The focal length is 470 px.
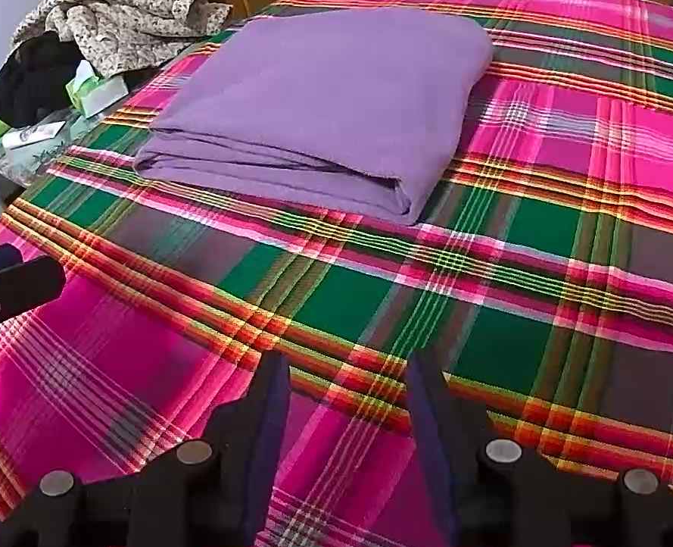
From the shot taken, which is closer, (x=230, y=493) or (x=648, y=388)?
(x=230, y=493)

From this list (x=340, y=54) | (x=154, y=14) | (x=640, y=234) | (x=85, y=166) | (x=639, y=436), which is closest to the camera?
(x=639, y=436)

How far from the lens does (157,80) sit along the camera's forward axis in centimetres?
44.9

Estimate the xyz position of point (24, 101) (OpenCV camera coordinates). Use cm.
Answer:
(-65.5, -34.4, 75.9)

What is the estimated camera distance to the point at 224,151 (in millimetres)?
282

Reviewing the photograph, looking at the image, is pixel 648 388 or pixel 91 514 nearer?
pixel 91 514

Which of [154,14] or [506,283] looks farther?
[154,14]

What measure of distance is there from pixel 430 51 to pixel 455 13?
0.704ft

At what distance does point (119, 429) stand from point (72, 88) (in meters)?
0.828

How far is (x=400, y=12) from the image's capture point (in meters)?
0.308

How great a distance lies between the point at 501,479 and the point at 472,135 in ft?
0.823

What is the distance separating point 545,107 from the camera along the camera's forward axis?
287 mm

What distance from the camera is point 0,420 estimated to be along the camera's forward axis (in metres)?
0.204

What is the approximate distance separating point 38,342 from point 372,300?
0.658 ft

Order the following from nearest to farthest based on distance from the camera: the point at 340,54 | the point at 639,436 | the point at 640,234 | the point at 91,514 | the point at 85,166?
1. the point at 91,514
2. the point at 639,436
3. the point at 640,234
4. the point at 340,54
5. the point at 85,166

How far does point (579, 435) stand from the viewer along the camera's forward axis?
0.500 ft

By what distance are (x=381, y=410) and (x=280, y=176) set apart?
150mm

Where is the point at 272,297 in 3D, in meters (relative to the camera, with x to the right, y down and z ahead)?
(-0.031, 0.012, 0.227)

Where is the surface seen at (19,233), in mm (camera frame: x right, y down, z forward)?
(-264, -28, 320)

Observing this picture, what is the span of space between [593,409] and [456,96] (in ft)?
0.618

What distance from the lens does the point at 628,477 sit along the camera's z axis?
66 millimetres

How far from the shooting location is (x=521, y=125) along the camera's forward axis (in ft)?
0.913

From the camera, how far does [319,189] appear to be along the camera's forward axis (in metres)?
0.257
